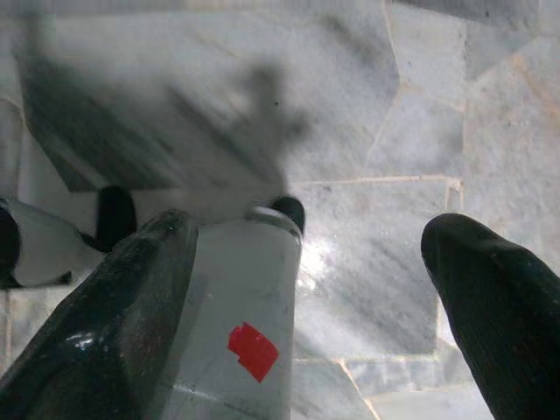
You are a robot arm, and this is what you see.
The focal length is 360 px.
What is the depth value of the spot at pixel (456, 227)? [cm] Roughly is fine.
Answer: Looks like 9 centimetres.
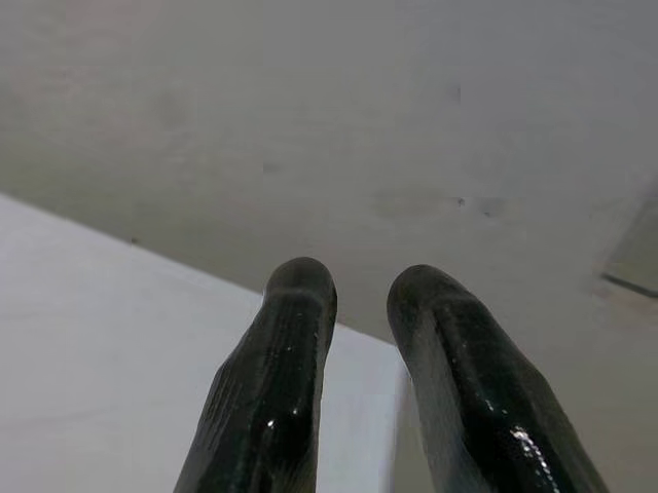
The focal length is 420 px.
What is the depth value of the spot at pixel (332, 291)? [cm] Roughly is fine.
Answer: Looks like 9 centimetres.
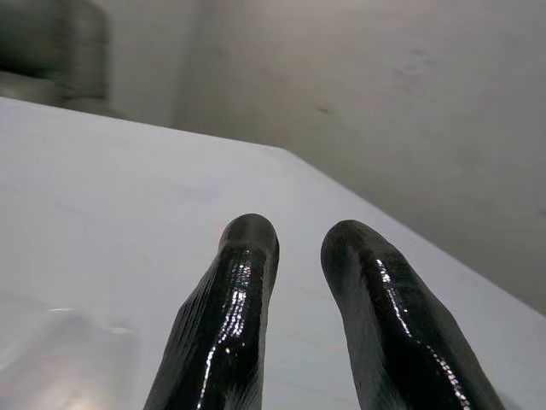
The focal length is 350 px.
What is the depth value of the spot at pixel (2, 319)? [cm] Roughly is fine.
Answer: Looks like 18 centimetres.
